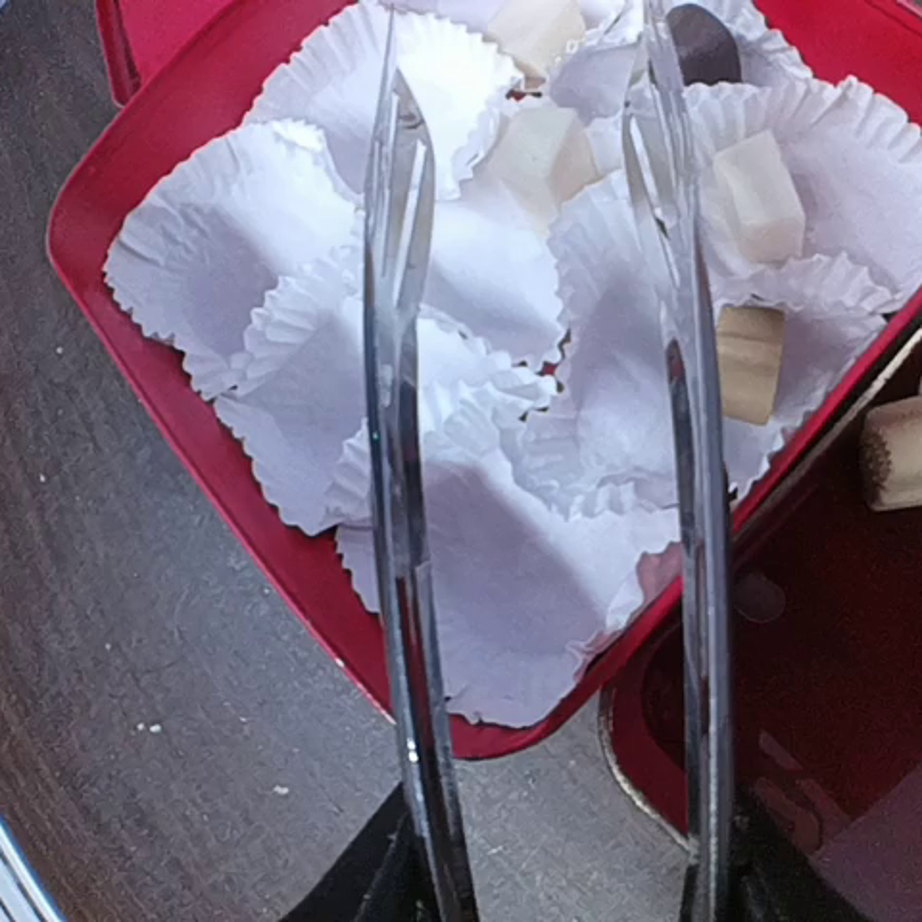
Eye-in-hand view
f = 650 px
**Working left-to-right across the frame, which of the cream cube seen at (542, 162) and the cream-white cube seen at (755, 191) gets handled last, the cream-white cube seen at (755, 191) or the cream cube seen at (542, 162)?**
the cream-white cube

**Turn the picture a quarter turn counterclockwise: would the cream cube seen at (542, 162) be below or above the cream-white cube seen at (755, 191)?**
below

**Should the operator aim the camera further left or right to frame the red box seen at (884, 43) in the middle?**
right

